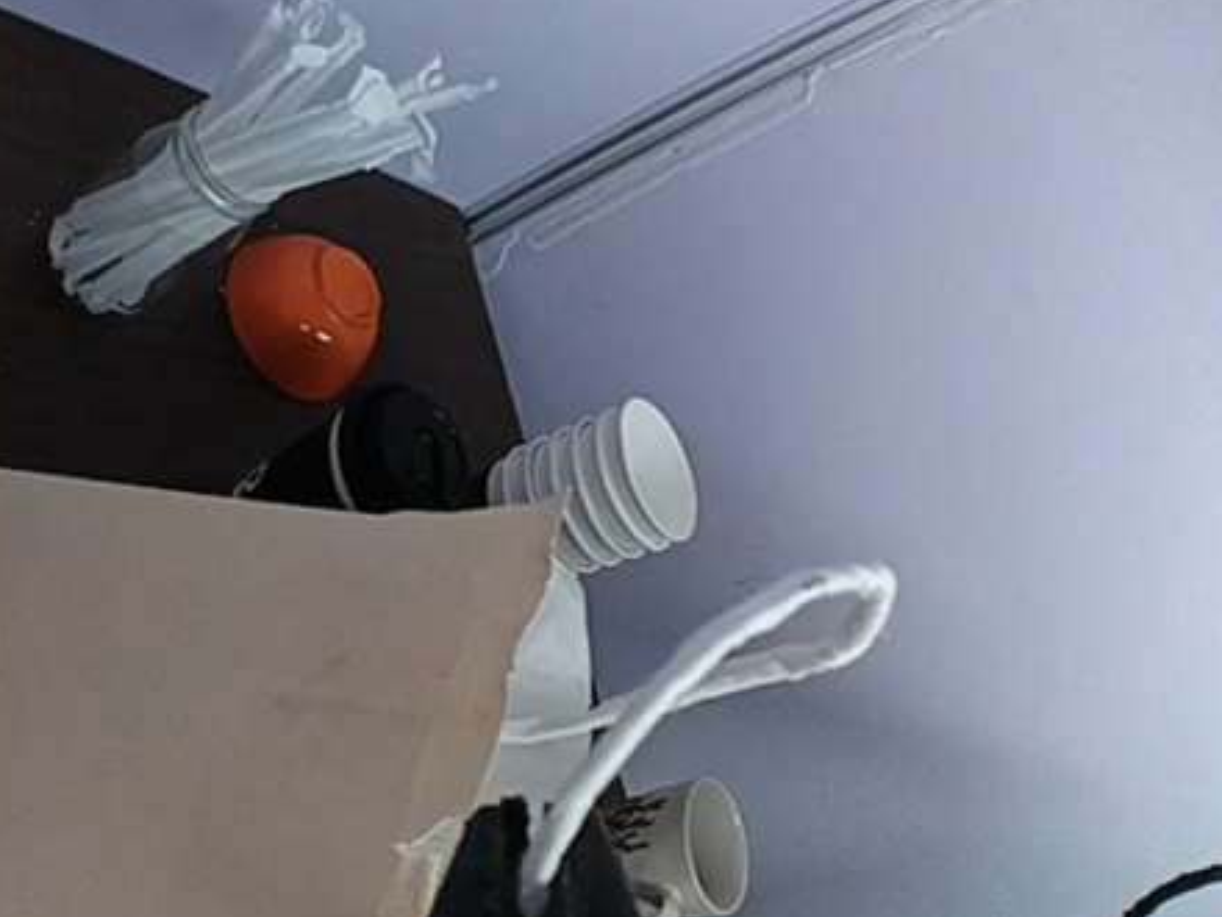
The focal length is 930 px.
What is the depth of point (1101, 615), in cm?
60.4
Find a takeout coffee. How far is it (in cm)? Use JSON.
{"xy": [367, 454], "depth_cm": 44.1}
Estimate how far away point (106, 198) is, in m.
0.430
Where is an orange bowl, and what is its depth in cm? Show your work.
Location: (304, 309)
Endpoints: (304, 234), (304, 401)
Apparent span = 401 - 234 = 167 px
True span ~ 10.7 cm
Distance = focal length * true span / apparent span = 930 * 10.7 / 167 = 59.6 cm
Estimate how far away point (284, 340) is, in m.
0.564
